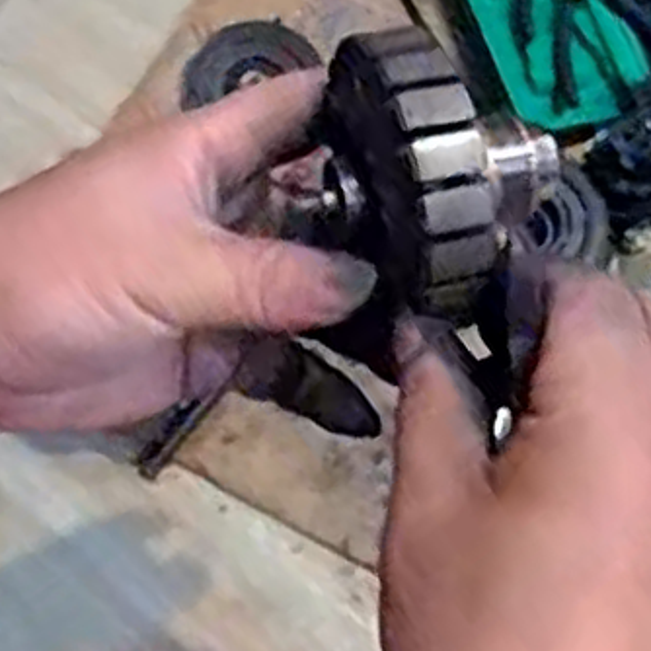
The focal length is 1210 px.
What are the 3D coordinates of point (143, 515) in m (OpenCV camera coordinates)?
(-0.119, 0.126, 0.814)

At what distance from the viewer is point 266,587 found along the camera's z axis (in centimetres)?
79.0

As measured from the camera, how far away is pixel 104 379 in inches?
12.99

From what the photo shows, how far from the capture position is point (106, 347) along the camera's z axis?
1.036 feet

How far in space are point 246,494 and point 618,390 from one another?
59.7 cm

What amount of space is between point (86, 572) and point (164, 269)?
541 millimetres

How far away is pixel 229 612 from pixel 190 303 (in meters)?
0.507

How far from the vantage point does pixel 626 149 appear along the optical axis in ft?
2.556

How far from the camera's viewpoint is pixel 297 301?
0.304 m

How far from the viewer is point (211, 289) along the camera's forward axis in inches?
12.20

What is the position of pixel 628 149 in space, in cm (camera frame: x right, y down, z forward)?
(19.8, -11.5, 77.9)

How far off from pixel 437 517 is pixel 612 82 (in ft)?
2.178

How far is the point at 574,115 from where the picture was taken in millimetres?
845

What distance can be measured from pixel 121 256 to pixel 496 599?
0.436ft

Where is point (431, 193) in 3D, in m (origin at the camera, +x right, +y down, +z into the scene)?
(0.025, -0.031, 0.281)

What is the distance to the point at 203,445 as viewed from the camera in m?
0.811

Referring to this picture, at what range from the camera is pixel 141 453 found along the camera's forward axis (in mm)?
811
